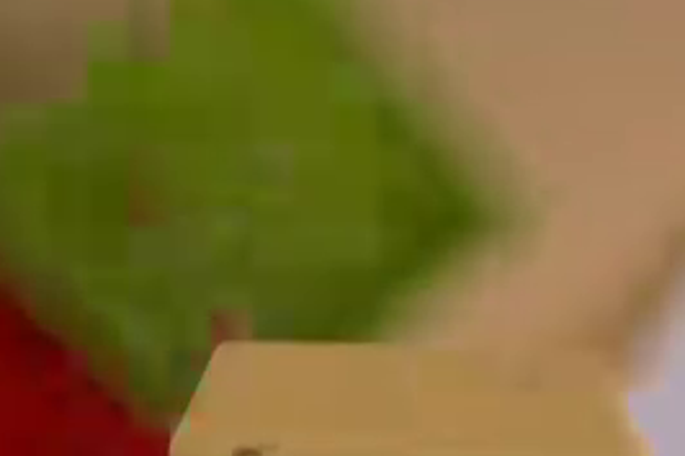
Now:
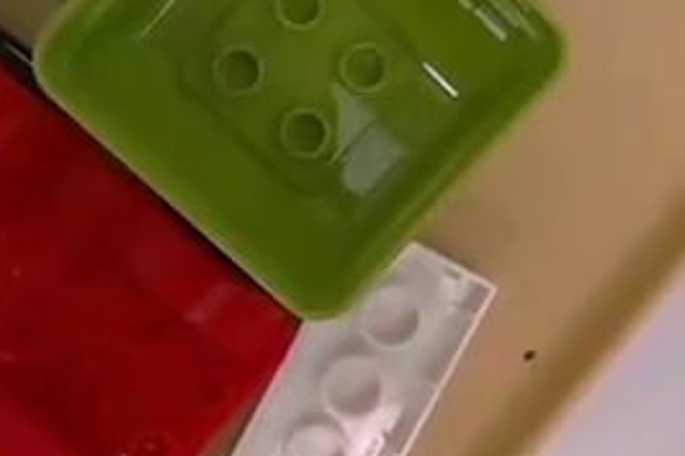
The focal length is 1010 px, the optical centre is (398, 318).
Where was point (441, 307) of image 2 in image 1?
out of view
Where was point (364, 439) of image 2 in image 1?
out of view
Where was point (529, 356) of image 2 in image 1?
out of view
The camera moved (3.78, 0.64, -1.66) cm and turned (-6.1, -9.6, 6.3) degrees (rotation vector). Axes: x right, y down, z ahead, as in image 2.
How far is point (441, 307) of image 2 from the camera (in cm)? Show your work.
In image 1: out of view, so can't triangulate
Depth by eye ≈ 20.5 cm
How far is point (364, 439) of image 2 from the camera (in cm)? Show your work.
In image 1: out of view, so can't triangulate
Depth by eye ≈ 20.7 cm
